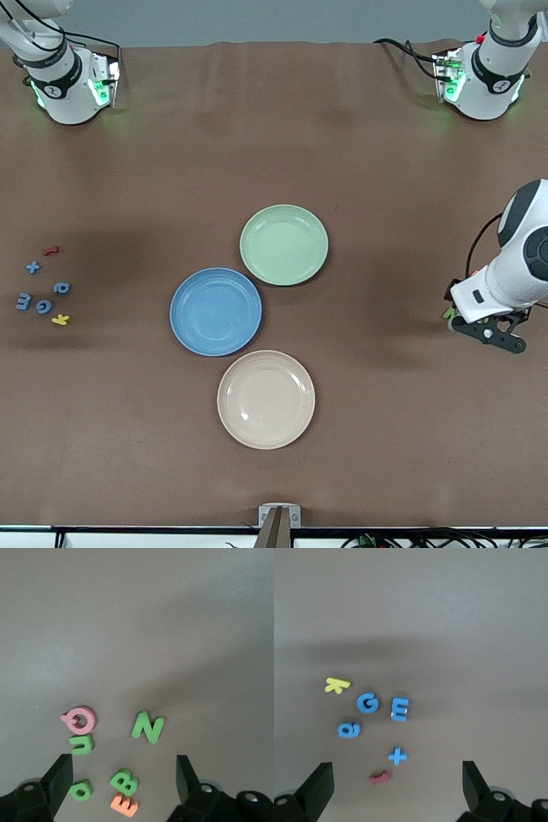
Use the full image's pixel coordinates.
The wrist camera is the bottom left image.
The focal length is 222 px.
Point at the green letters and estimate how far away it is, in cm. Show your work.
Pixel: (147, 727)
Edges: (135, 722), (160, 731)
Apparent span = √((160 − 135)² + (731 − 722)²) = 27 px
Actual span ≈ 3.0 cm
Distance = focal length × actual span / apparent span = 222 × 3.0 / 27 = 24.7 cm
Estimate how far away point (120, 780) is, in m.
0.275
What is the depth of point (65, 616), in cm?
23.4
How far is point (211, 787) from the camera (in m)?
0.110
